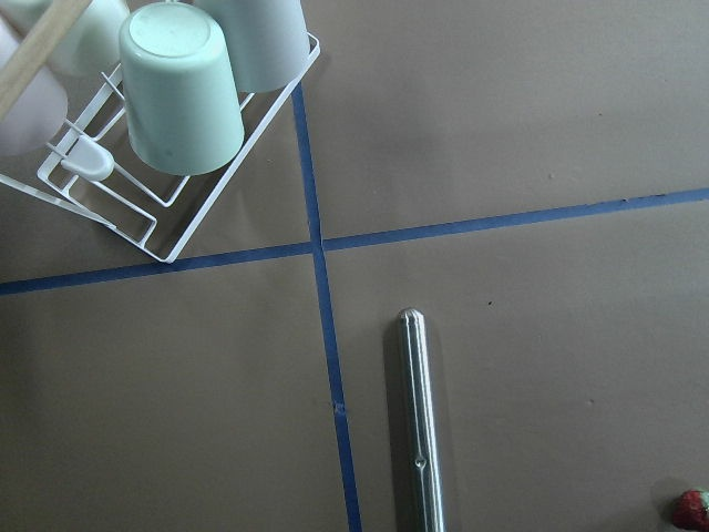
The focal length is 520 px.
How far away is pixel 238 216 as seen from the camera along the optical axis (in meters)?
0.430

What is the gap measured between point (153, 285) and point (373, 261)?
7.18 inches

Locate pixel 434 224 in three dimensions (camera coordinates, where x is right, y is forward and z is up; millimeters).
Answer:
(67, 433, 38)

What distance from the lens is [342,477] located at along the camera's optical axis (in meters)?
0.411

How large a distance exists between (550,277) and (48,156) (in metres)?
0.433

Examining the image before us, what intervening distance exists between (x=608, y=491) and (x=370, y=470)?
19.3 centimetres

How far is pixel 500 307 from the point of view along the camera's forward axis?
42.7 cm

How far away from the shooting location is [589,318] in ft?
1.404

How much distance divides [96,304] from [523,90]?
402 mm

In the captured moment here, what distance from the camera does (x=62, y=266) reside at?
1.388 feet

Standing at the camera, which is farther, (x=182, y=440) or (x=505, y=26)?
(x=505, y=26)

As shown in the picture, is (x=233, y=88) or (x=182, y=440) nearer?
(x=233, y=88)

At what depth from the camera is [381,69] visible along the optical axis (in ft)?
1.462

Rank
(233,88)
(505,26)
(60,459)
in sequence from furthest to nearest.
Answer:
1. (505,26)
2. (60,459)
3. (233,88)

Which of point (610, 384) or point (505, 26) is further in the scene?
point (505, 26)

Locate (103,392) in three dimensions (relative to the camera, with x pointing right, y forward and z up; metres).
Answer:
(-0.202, 0.414, -0.100)

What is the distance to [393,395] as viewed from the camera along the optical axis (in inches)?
16.47

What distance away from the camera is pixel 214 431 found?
0.413 meters

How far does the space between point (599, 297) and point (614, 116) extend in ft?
0.517

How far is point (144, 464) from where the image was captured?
0.409m

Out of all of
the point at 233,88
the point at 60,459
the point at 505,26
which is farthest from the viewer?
the point at 505,26

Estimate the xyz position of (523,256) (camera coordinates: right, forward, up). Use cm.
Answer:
(14.1, 43.2, 1.0)

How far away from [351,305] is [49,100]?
0.258 meters
